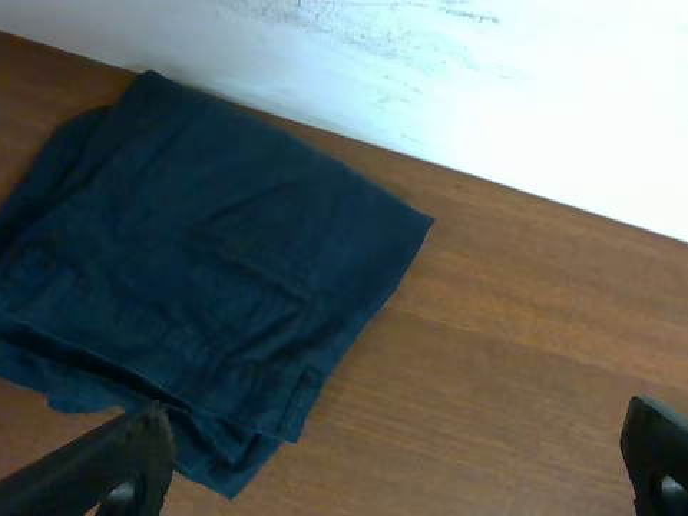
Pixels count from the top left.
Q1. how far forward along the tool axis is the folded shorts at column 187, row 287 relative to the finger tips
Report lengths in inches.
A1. roughly 9 inches

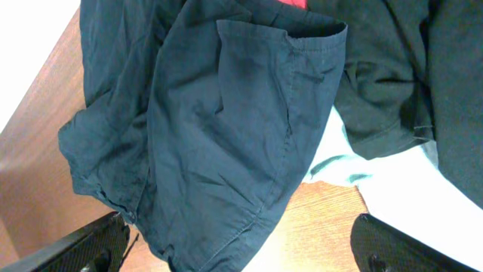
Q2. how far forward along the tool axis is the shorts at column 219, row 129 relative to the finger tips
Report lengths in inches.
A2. roughly 9 inches

